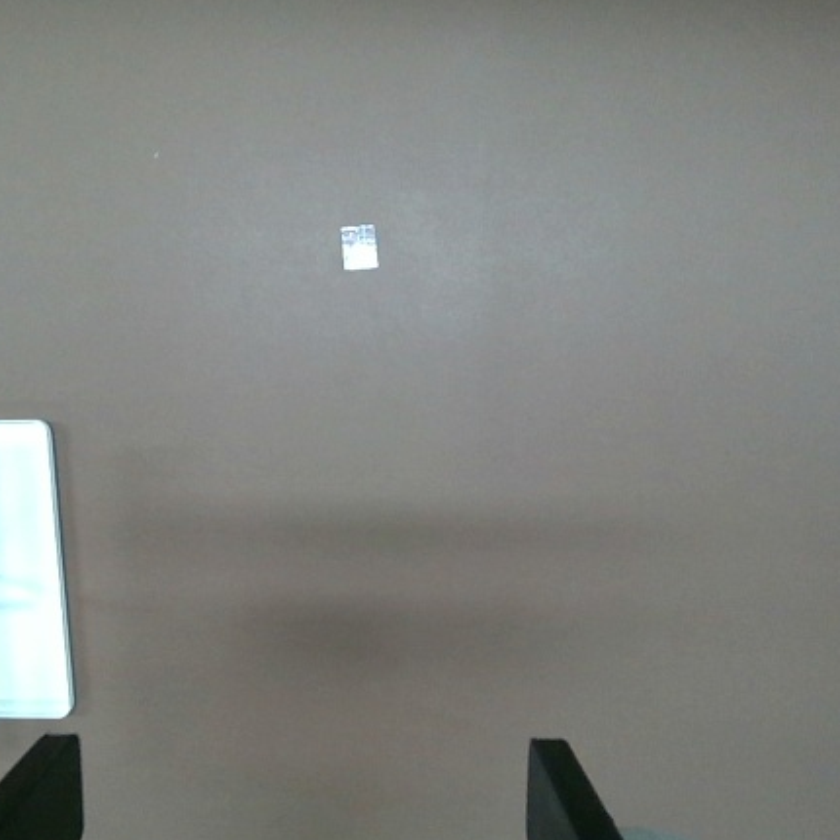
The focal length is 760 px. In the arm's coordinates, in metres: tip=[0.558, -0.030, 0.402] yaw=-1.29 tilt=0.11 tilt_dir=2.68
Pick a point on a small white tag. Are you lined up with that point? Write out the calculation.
Small white tag: pixel (360, 235)
Going straight down, the gripper lands at: (382, 459)
Gap right in the image ≈ -0.014 m
Gap up in the image ≈ 0.162 m
Image right, in the arm's axes = (cos(yaw), sin(yaw)) = (cos(-1.29), sin(-1.29)) = (0.277, -0.961)
Image up, in the arm's axes = (-sin(yaw), cos(yaw)) = (0.961, 0.277)
Move = gap right × image right + gap up × image up = -0.014 × (0.277, -0.961) + 0.162 × (0.961, 0.277) = (0.152, 0.058) m
New position = tip + move = (0.558, -0.030) + (0.152, 0.058) = (0.710, 0.028) m
Distance to move = √(0.152² + 0.058²) = 0.163 m
Lined up (within 0.02 m)? 0.163 ≥ 0.02, so no
